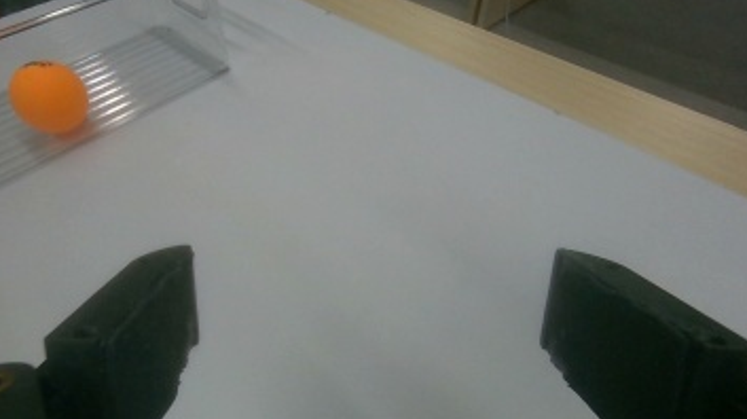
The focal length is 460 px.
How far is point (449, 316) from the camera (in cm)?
19.9
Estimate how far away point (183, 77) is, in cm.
31.4
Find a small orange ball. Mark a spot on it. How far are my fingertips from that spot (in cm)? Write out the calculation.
Where the fingertips would meet: at (363, 265), depth: about 11.2 cm
Small orange ball: at (49, 96), depth: about 25.5 cm
Ahead = object depth - fingertip depth = 25.5 - 11.2 = 14.3 cm
Right of the fingertips: about -16.4 cm
Down from the fingertips: about -8.6 cm
Straight-line distance = sqrt(ahead^2 + right^2 + down^2) = sqrt(14.3^2 + (-16.4)^2 + (-8.6)^2) = 23.4 cm
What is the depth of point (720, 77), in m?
1.422
